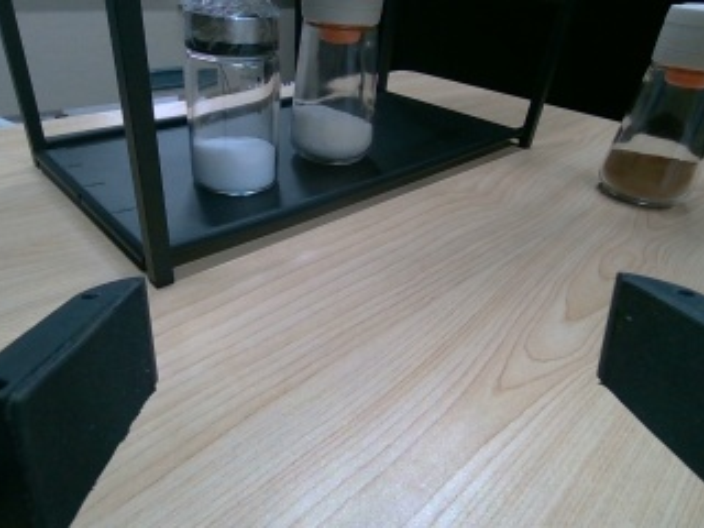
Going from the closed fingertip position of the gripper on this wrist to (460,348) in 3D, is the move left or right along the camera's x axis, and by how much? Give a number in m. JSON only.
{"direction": "right", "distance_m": 0.051}

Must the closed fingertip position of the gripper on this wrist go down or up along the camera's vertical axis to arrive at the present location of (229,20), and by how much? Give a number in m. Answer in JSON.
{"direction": "up", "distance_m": 0.149}

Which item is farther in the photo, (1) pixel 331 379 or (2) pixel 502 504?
(1) pixel 331 379

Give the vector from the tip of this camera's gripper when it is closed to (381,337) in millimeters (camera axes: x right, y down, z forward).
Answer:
(11, 29, 128)

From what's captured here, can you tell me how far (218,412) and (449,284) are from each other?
157 millimetres

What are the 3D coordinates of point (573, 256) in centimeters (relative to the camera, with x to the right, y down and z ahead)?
(15.0, -0.5, 33.2)

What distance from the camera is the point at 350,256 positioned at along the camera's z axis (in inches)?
12.04

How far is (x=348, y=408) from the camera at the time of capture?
20.1cm

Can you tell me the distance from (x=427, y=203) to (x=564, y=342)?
0.534ft

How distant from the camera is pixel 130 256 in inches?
11.09

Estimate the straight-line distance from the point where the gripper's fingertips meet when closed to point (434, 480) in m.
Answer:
0.099

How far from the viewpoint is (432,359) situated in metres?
0.232

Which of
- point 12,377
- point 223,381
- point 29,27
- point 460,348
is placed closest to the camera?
point 12,377

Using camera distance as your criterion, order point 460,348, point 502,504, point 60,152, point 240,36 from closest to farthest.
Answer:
point 502,504, point 460,348, point 240,36, point 60,152

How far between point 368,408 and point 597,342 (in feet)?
0.439

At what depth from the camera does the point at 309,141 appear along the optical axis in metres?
0.395

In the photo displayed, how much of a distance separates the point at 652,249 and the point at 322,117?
0.262 meters

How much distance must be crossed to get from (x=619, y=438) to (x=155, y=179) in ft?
0.783

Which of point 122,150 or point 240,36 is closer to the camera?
point 240,36

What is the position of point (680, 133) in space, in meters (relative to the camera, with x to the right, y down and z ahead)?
(0.247, -0.098, 0.371)

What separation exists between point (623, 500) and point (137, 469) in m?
0.176

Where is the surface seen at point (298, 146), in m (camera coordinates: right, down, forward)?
(-0.046, -0.101, 0.408)

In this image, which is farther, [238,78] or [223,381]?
[238,78]

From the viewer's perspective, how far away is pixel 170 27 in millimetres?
1577

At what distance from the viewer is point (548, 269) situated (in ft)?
1.033

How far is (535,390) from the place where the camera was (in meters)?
0.221

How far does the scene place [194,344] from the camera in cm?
22.3
